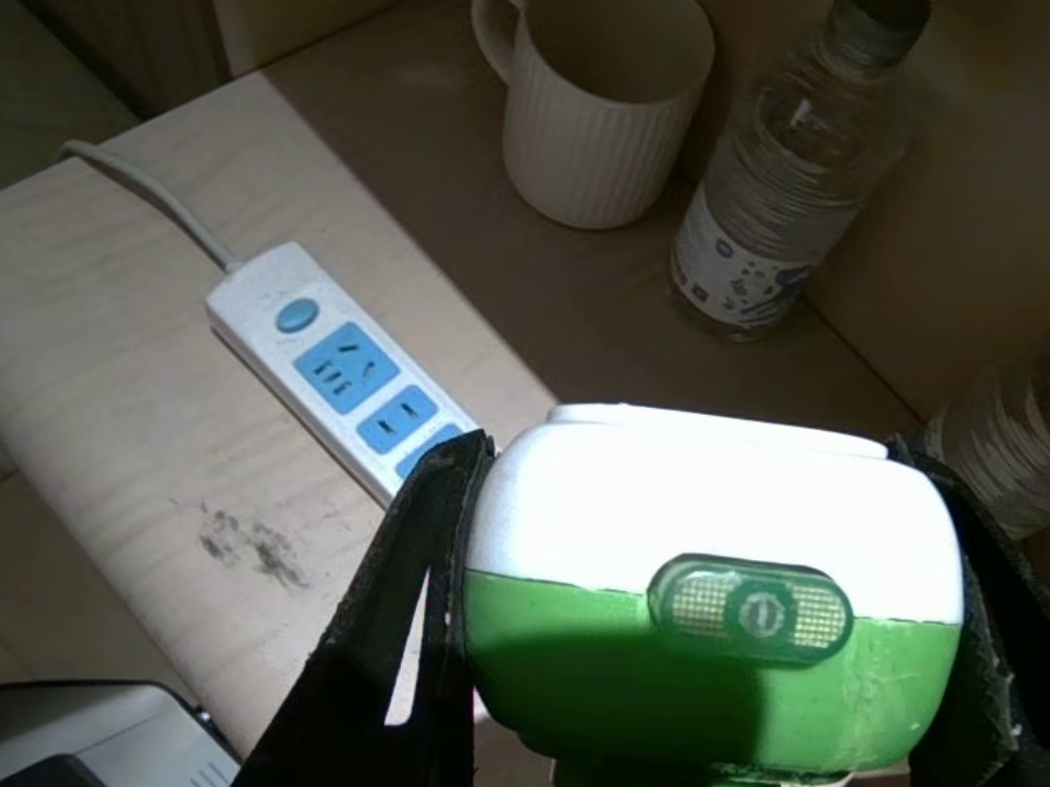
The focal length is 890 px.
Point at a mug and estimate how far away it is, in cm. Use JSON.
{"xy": [592, 102], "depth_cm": 39.3}
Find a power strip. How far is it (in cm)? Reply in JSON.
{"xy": [331, 363], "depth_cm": 39.1}
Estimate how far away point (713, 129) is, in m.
0.449
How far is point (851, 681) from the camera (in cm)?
7.6
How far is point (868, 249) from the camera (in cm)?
42.7
